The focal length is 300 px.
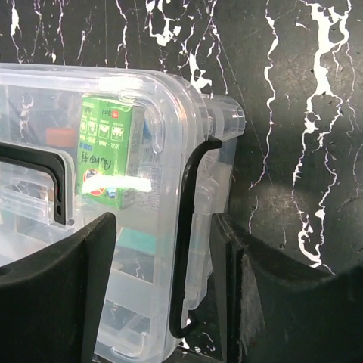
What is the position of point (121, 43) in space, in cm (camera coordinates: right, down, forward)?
(-5.6, -12.9, 27.8)

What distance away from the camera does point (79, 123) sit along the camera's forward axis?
6.23 inches

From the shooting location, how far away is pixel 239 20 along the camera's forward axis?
231 mm

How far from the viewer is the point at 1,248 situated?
20.9cm

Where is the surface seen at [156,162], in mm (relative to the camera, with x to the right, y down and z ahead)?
(-12, -9, 141)

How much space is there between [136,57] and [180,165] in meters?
0.179

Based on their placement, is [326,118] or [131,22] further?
[131,22]

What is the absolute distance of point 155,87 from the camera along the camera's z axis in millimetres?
135

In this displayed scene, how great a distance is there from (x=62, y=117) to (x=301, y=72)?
17.1 cm

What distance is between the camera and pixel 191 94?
0.142m

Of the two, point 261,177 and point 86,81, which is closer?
point 86,81

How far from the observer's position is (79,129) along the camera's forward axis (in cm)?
15.9

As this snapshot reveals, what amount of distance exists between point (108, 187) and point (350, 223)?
18.5cm

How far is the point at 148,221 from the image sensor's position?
15.0 cm

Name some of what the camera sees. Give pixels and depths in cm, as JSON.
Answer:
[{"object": "green packet", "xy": [104, 151], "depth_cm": 15.3}]

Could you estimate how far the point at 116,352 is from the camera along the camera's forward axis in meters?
0.183

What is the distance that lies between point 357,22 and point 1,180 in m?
0.257
